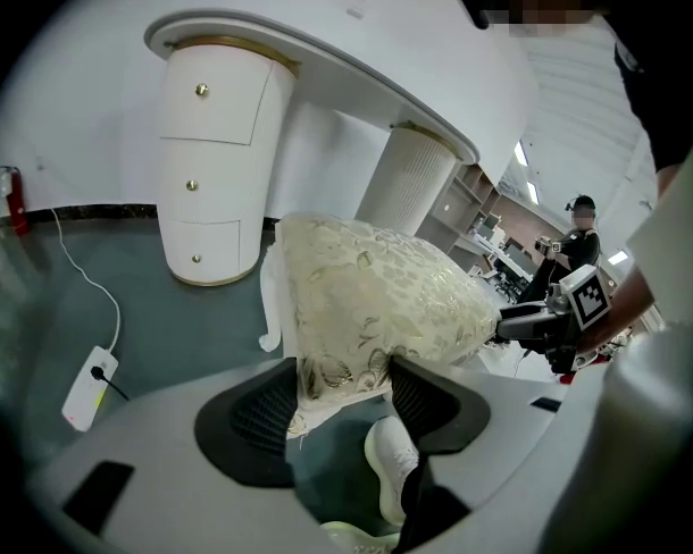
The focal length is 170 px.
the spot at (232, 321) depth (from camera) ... 18 in
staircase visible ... False
